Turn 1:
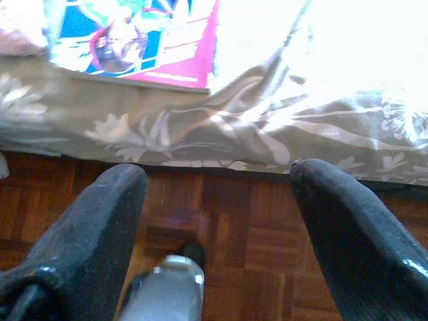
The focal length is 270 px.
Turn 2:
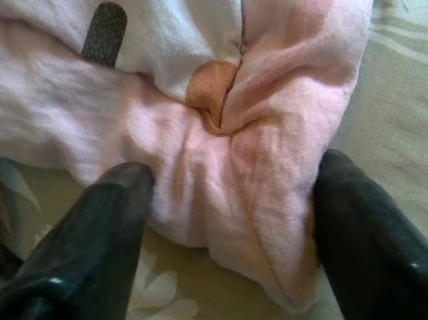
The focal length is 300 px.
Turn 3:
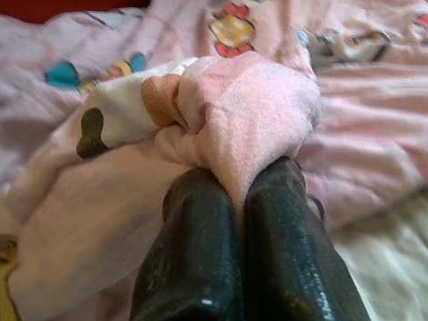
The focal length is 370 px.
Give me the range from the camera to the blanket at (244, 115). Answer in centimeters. 8.3 cm
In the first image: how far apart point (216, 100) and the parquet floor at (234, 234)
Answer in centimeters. 48.0 cm
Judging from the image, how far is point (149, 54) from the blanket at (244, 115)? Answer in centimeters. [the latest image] 41.9 cm
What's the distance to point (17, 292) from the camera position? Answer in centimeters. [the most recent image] 17.3 cm
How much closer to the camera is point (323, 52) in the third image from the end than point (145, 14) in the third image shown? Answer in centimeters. 22.7 cm
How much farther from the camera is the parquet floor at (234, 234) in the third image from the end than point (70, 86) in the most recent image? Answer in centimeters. 31.7 cm
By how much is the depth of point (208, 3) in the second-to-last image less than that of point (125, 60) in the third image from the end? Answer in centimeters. 21.2 cm
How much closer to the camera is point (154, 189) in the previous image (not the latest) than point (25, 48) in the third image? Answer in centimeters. 32.7 cm
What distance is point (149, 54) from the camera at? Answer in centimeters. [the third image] 47.3 cm
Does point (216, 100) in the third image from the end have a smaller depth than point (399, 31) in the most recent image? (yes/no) yes
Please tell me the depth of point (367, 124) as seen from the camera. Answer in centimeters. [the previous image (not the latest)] 9.9 cm
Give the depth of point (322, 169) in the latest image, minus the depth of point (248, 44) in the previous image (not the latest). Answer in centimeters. 23.2 cm
